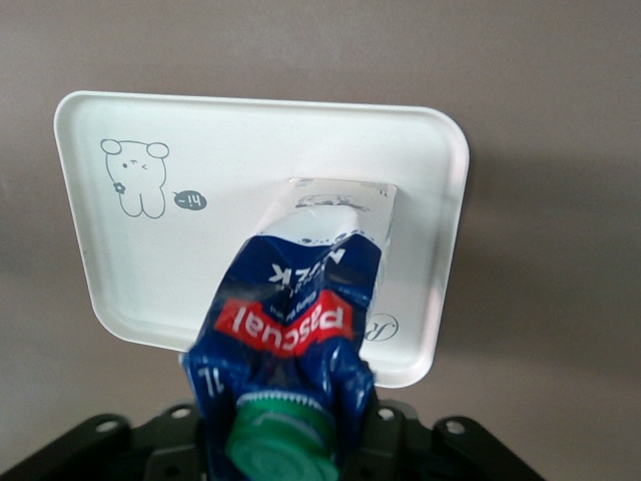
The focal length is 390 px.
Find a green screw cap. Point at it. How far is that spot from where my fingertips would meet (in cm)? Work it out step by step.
Where the fingertips would meet: pixel (297, 383), depth ≈ 16.4 cm
Green screw cap: pixel (281, 440), depth ≈ 9.8 cm
Forward = object depth − fingertip depth = 9.8 − 16.4 = -6.6 cm
Right of the fingertips ≈ 0.0 cm
Down from the fingertips ≈ -1.0 cm
Total distance = √(forward² + right² + down²) = √((-6.6)² + 0.0² + (-1.0)²) = 6.7 cm
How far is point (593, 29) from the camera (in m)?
0.22
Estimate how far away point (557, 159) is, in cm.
24.5
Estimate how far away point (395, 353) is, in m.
0.32
